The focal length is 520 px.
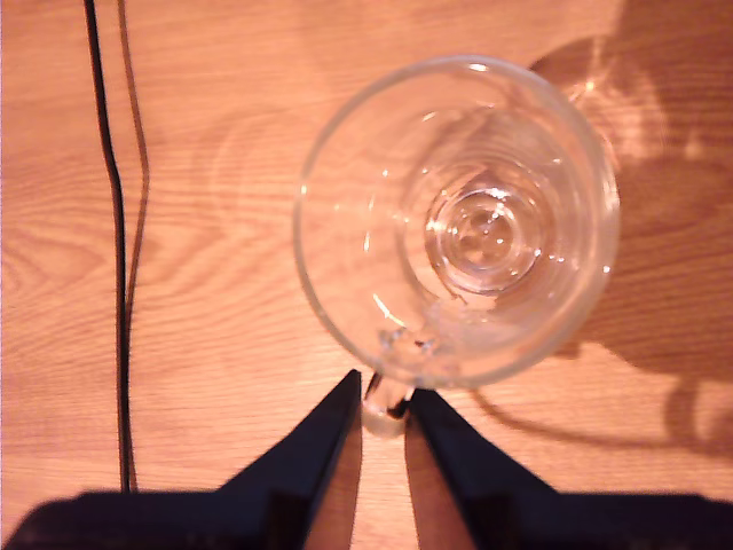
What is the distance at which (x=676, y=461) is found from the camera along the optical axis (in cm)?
19.0

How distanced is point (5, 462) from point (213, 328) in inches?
6.32

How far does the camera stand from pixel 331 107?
0.748ft

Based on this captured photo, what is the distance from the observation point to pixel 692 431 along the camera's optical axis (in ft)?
0.616

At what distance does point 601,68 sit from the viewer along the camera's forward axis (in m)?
0.194

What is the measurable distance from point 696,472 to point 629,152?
11.8cm

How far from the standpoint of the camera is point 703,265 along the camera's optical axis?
0.186 metres

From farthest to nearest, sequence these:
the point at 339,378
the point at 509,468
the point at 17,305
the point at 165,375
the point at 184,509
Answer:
the point at 17,305 > the point at 165,375 > the point at 339,378 > the point at 509,468 > the point at 184,509

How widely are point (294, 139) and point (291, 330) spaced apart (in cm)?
8.6

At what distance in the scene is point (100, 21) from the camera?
0.265m

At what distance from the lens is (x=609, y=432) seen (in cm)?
19.6

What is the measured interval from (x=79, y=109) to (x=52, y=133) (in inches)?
0.86

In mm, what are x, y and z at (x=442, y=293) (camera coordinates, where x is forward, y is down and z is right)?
(215, 8, 29)

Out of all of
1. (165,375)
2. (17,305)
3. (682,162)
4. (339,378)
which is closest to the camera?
(682,162)

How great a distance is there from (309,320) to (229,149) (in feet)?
0.291

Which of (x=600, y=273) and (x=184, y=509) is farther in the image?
(x=600, y=273)

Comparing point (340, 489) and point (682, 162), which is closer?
point (340, 489)

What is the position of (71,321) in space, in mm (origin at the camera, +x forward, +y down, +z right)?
(276, 25, -159)

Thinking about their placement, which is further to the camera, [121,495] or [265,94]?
[265,94]

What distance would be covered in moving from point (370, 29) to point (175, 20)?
0.100 metres

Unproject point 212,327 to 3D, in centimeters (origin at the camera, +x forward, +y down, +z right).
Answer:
(25.0, 2.5, -7.7)

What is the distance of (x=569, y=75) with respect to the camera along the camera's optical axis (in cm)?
19.8

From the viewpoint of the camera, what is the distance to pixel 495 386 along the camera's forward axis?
0.209 m
